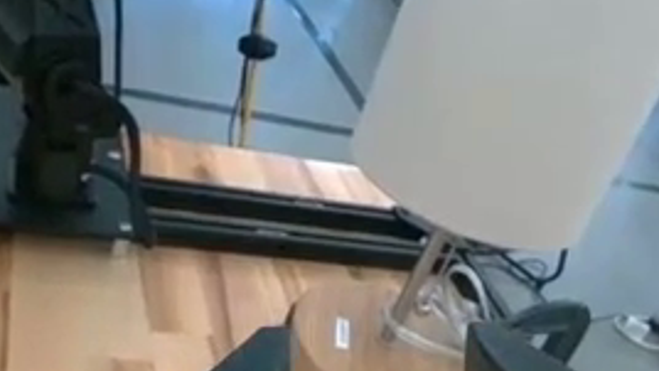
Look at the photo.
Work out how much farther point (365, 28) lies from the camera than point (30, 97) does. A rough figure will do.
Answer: 150 inches
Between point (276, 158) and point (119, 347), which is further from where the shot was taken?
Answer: point (276, 158)
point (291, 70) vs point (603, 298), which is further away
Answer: point (291, 70)
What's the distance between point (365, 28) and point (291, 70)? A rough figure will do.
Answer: 40 inches
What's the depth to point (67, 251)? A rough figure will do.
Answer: 23 inches
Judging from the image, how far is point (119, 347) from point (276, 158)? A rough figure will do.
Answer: 13 inches
